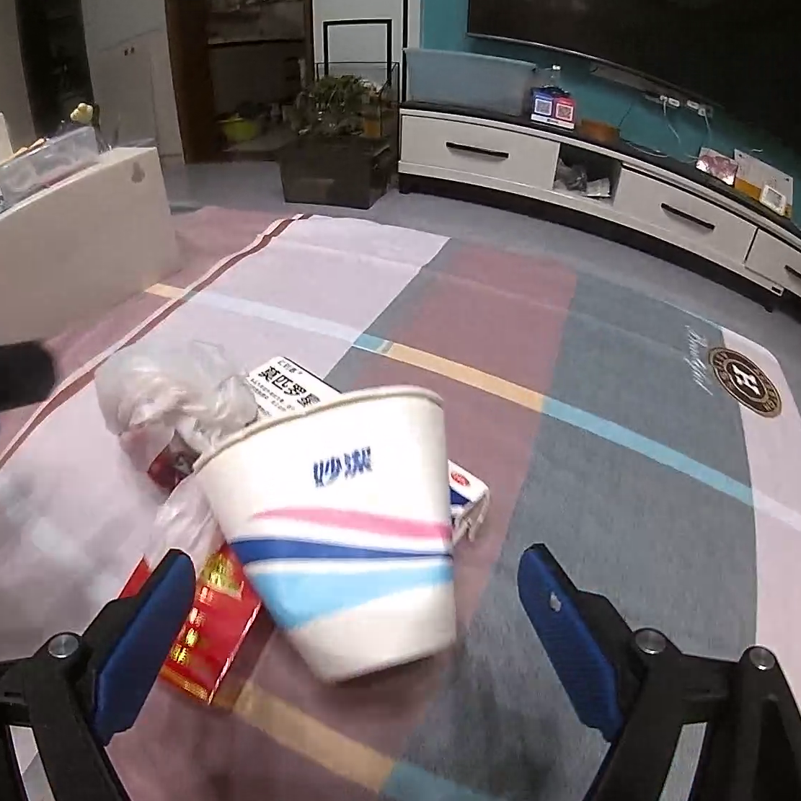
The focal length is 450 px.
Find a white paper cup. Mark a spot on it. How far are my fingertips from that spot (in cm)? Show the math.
Where the fingertips would meet: at (365, 555), depth ≈ 12.9 cm
White paper cup: at (353, 540), depth ≈ 13.1 cm
Forward = object depth - fingertip depth = 13.1 - 12.9 = 0.2 cm
Right of the fingertips ≈ -0.4 cm
Down from the fingertips ≈ -0.4 cm
Distance = sqrt(forward^2 + right^2 + down^2) = sqrt(0.2^2 + (-0.4)^2 + (-0.4)^2) = 0.6 cm
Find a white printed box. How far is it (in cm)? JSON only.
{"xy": [294, 389], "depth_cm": 21.8}
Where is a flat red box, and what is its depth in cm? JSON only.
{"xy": [208, 626], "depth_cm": 14.1}
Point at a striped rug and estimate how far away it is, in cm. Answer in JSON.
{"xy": [618, 366], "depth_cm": 26.7}
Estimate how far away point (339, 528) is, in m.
0.133
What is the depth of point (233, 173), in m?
1.987
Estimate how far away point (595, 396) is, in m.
0.248
